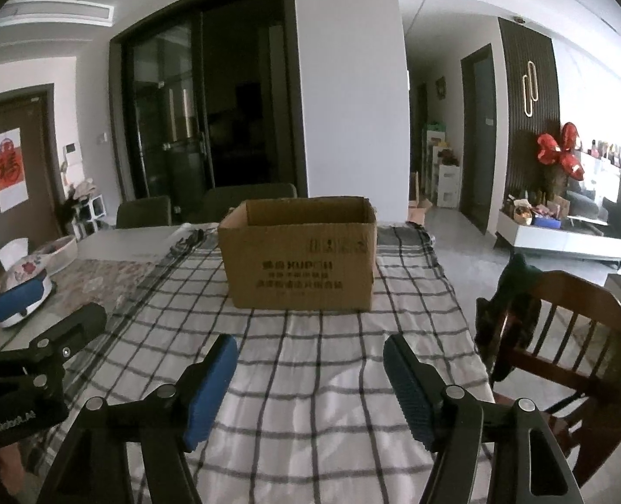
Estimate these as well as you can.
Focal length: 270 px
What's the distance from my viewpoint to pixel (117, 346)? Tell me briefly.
The camera sees pixel (117, 346) at a depth of 34.7 centimetres.
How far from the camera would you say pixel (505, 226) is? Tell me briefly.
The distance between the lens and pixel (505, 226) is 190.8 centimetres.
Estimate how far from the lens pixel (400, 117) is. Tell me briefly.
From where the picture was taken, pixel (400, 117) is about 128.6 centimetres away.
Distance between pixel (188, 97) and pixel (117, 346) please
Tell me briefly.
Measured in 3D, the distance from pixel (188, 97) to pixel (117, 346) is 177.7 centimetres.
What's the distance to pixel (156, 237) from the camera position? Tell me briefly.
Pixel (156, 237) has a depth from the camera of 83.0 centimetres.
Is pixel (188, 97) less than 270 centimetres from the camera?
Yes
